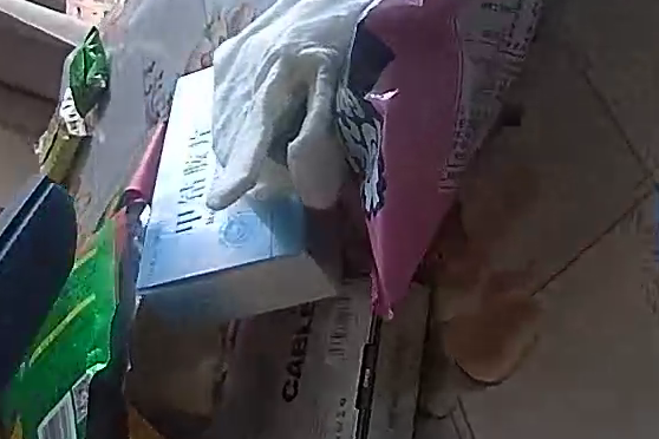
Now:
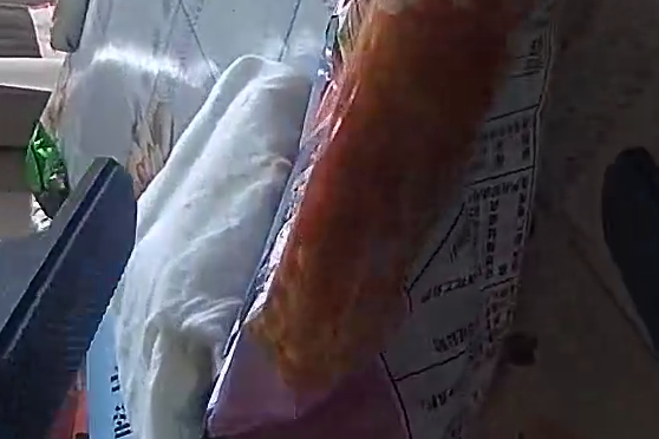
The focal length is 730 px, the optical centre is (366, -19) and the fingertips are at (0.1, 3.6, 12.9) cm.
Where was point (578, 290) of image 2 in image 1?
[559, 80]
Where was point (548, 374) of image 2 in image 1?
[526, 136]
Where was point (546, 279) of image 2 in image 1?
[536, 75]
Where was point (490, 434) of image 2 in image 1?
[478, 185]
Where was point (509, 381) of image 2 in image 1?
[499, 139]
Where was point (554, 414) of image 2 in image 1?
[526, 163]
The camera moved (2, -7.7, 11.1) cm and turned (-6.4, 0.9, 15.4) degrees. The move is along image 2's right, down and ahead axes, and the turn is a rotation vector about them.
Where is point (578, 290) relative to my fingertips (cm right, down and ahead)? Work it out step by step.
In image 1: (559, 80)
Lens distortion: too large to triangulate
Depth by eye ≈ 13.4 cm
Right of the camera ≈ 4.3 cm
Down from the camera ≈ 6.3 cm
Offset = (right, down, depth) - fingertips = (4.3, 6.3, 13.4) - (0.1, 3.6, 12.9) = (4.2, 2.7, 0.5) cm
Between the fingers? no
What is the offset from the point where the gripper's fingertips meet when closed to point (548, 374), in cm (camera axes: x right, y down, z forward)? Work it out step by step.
In image 1: (526, 136)
Lens distortion: too large to triangulate
Depth by eye ≈ 13.8 cm
Right of the camera ≈ 4.0 cm
Down from the camera ≈ 8.5 cm
Offset = (right, down, depth) - fingertips = (4.0, 8.5, 13.8) - (0.1, 3.6, 12.9) = (3.9, 4.9, 0.9) cm
Between the fingers? no
